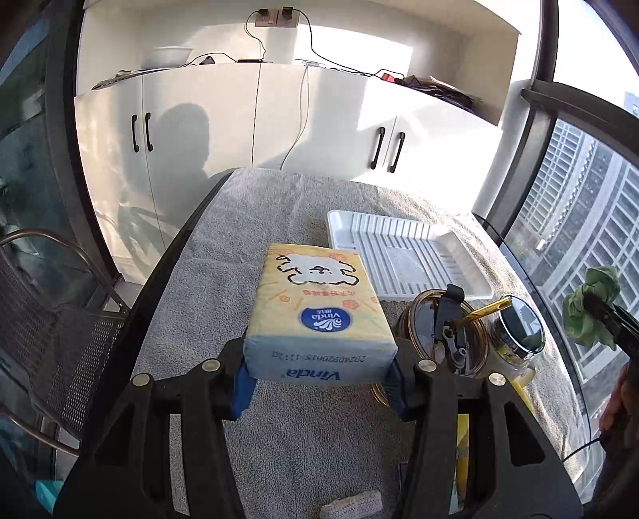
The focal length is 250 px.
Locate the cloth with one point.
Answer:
(576, 315)

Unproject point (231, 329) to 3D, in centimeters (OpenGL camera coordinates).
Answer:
(-9.6, -8.4, -25.6)

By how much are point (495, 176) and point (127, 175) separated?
1.295m

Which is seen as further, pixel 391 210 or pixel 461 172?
pixel 461 172

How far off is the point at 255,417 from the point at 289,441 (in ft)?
0.128

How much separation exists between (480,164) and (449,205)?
0.710 ft

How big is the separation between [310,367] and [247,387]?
25 mm

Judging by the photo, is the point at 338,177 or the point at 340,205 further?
the point at 338,177

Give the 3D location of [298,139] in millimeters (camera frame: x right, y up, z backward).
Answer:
(-50, 320, -628)

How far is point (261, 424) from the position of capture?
0.182 metres

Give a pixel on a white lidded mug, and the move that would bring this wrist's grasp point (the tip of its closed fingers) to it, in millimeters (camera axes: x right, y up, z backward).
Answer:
(517, 335), offset (176, -36, -24)

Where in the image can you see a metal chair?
(60,327)

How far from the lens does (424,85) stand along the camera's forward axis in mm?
646

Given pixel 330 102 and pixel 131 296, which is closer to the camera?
pixel 330 102

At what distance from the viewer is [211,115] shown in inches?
22.28

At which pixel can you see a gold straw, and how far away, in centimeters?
[487,311], 14.7 centimeters

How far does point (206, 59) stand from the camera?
2.202ft

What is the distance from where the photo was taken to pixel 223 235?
0.377m

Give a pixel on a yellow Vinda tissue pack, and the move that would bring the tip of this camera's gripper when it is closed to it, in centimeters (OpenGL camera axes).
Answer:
[317,315], offset (0.0, 1.4, 4.6)

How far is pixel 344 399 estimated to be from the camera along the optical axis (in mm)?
215

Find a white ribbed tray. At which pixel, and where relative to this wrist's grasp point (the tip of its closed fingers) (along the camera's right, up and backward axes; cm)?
(403, 256), offset (15.0, 3.3, -28.0)

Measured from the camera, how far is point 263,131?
0.609 m

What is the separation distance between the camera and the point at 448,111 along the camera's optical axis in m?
0.551
